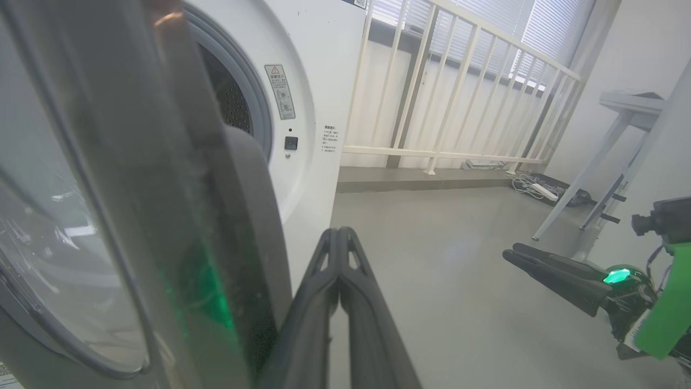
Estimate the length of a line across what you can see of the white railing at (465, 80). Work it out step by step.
Actual size ~ 76.3 cm
Opposite edges: (446, 158), (480, 20)
Apparent size = sqrt((480 - 446)**2 + (158 - 20)**2) = 142 px
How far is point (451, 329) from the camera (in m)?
0.726
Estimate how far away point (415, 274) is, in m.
0.925
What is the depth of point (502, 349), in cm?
69.3
